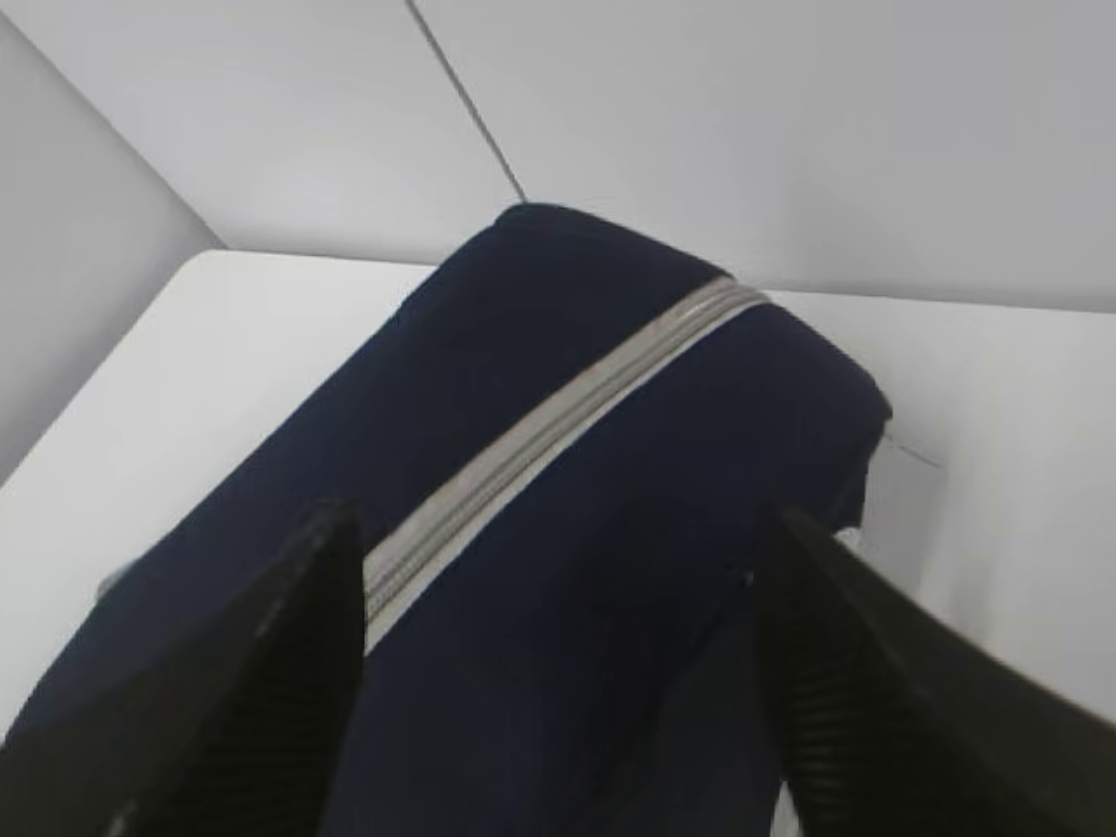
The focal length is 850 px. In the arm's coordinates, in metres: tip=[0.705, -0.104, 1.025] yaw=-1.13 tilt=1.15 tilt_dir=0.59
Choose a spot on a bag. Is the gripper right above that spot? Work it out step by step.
Bag: pixel (576, 576)
Where the gripper would land: (646, 709)
Offset right in the image ≈ -0.009 m
Offset up in the image ≈ 0.023 m
Image right, in the arm's axes = (cos(yaw), sin(yaw)) = (cos(-1.13), sin(-1.13)) = (0.427, -0.904)
Image up, in the arm's axes = (-sin(yaw), cos(yaw)) = (0.904, 0.427)
Move = offset right × image right + offset up × image up = -0.009 × (0.427, -0.904) + 0.023 × (0.904, 0.427) = (0.017, 0.018) m
New position = tip + move = (0.705, -0.104) + (0.017, 0.018) = (0.722, -0.086) m
Distance to move = √(0.017² + 0.018²) = 0.025 m
Lined up (within 0.02 m)? 0.025 ≥ 0.02, so no
